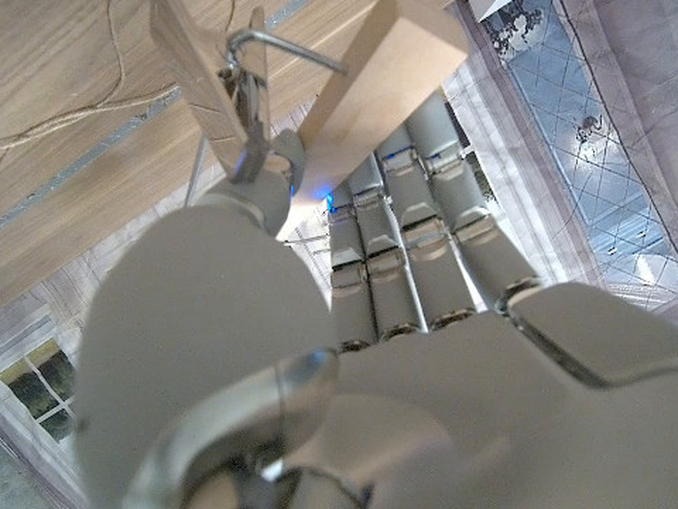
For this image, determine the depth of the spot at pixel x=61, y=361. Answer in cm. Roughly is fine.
67 centimetres
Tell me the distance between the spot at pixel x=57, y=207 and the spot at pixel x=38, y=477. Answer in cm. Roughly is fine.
74 centimetres
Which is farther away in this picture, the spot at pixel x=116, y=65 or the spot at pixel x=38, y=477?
The spot at pixel x=38, y=477
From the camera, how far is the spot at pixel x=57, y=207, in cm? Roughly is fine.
38 centimetres
